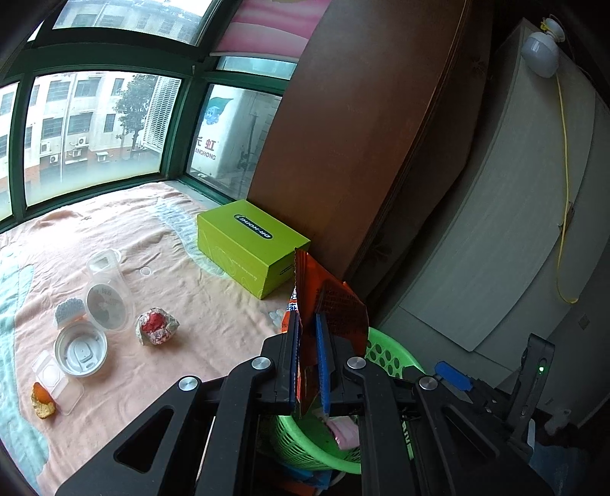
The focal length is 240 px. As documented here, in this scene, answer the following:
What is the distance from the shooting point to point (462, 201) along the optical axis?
55.6 centimetres

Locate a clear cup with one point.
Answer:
(107, 290)

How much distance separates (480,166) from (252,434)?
744 mm

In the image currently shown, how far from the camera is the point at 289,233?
19.38 inches

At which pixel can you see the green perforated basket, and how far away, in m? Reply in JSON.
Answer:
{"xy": [385, 355], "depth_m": 0.403}

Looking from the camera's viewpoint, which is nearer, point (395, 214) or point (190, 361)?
point (190, 361)

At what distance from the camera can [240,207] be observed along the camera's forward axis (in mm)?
520

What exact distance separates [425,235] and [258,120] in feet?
2.941

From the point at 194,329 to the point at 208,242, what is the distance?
0.203 metres

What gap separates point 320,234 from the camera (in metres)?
0.518

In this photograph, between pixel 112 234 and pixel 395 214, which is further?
pixel 395 214

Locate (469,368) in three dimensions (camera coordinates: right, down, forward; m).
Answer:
(0.662, 0.436, 0.698)

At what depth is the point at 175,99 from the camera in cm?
60.5

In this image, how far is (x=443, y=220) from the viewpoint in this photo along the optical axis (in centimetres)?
63.8

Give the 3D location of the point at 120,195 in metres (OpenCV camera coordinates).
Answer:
(-0.580, -0.204, 0.552)

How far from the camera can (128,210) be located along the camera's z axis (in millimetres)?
512

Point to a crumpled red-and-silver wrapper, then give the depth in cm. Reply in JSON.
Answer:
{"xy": [156, 326], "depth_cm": 26.3}

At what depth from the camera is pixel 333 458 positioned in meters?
0.192

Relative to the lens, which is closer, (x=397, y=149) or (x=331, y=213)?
(x=397, y=149)

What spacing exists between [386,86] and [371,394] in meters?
0.493

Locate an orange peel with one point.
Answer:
[43, 401]

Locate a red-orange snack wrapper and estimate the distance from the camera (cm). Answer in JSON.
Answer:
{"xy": [336, 305], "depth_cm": 12.7}

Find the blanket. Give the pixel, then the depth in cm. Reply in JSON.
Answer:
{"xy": [172, 248], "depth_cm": 46.5}
